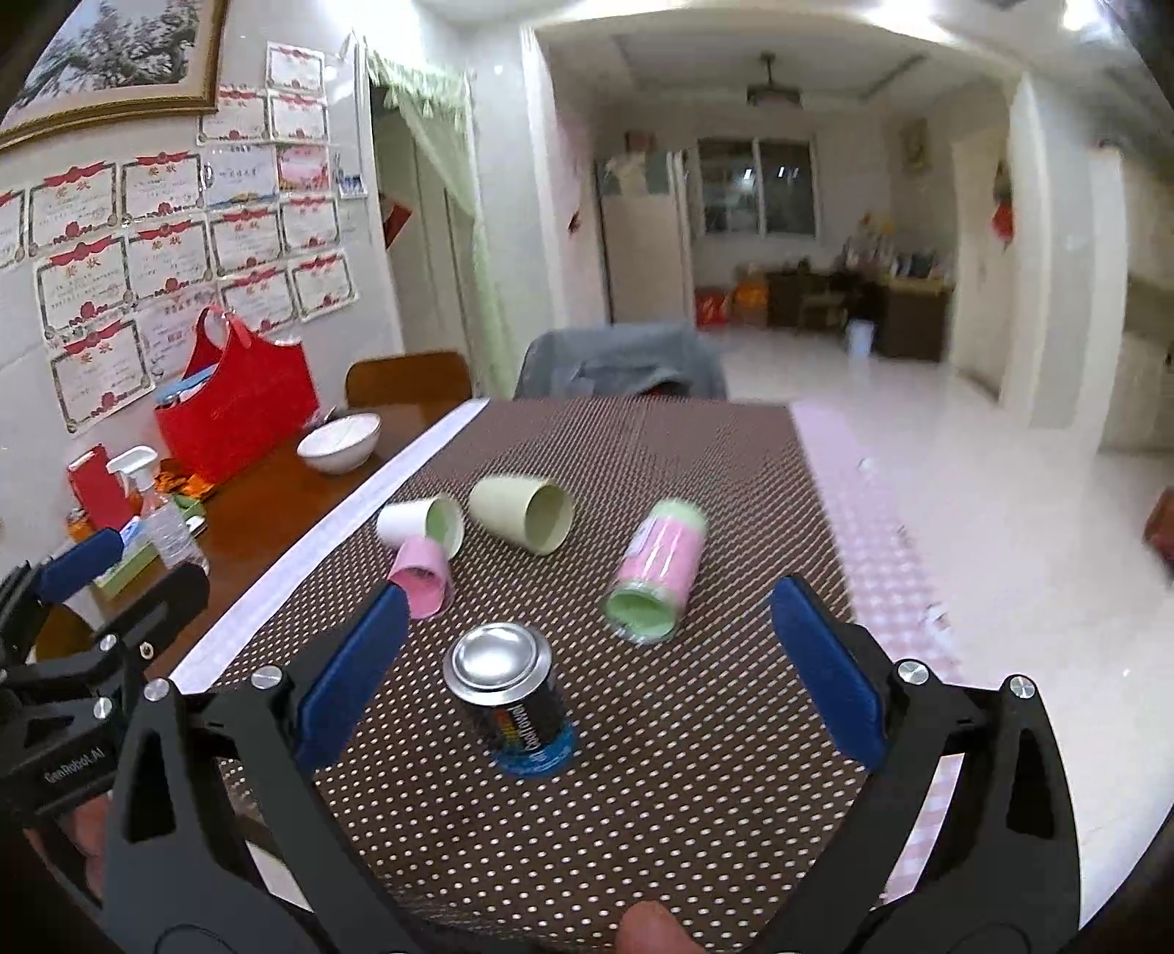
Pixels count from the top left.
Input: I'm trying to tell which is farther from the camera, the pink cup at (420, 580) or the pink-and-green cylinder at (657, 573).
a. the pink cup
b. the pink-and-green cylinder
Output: a
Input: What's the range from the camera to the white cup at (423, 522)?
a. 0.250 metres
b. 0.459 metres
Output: b
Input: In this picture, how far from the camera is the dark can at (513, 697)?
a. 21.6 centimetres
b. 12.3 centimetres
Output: a
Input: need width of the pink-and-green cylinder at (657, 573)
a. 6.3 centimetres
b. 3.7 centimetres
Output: a
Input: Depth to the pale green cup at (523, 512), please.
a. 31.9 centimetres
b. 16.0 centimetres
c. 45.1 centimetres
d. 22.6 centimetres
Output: c
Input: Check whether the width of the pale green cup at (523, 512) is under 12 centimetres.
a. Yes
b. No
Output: a
